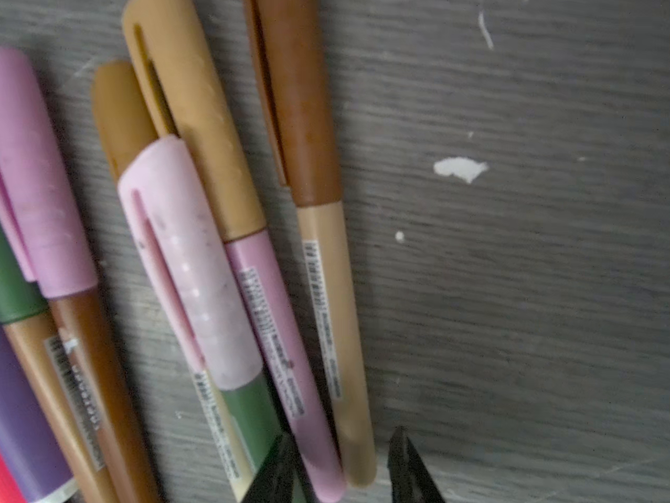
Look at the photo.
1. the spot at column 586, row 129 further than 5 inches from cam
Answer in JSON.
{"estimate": false}
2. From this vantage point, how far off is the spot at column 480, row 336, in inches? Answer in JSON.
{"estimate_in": 3.9}
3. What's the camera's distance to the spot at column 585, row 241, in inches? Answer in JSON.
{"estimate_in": 3.6}
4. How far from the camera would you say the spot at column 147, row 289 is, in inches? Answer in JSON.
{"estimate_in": 4.3}
